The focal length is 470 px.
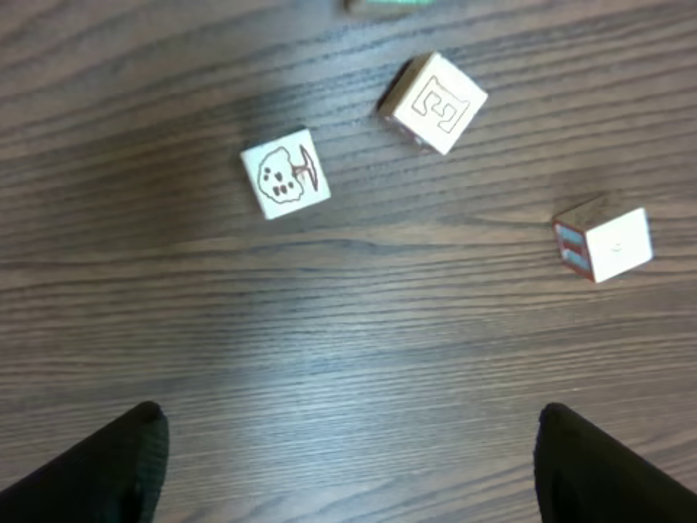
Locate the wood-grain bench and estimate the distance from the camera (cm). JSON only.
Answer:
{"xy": [312, 320], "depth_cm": 25.1}

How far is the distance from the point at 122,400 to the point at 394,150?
0.192 metres

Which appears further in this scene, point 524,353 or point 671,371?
point 671,371

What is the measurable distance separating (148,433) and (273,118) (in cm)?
16.1

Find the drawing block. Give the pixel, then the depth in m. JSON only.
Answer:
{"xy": [285, 173], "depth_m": 0.195}

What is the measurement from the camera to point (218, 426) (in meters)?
0.263

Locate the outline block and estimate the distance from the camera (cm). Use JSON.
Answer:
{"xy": [434, 100], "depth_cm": 19.4}

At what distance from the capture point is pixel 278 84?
21.1cm

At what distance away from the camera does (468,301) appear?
262 mm

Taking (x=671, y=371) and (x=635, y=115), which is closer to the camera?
(x=635, y=115)

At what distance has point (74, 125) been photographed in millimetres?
204

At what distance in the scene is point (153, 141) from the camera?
8.30 inches

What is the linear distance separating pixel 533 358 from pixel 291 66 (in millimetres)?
210

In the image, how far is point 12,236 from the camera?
0.214 meters

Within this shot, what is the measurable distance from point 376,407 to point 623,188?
0.183m

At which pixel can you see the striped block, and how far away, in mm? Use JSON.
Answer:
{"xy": [604, 243], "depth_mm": 228}

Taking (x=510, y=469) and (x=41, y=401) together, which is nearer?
(x=41, y=401)

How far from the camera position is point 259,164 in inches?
7.56

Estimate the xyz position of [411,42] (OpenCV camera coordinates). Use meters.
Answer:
(0.029, -0.100, 0.214)

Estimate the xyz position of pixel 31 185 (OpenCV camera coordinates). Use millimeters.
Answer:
(-142, -34, 209)

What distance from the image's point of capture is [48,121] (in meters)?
0.202
